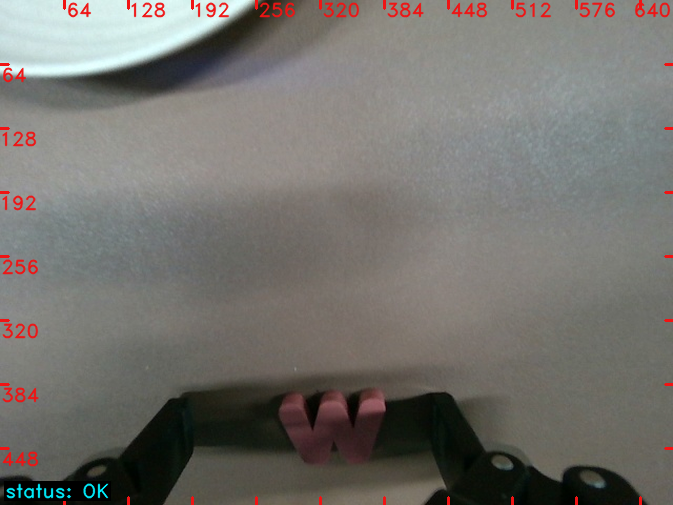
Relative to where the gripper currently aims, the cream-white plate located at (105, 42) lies six centimetres left and thirteen centimetres up.
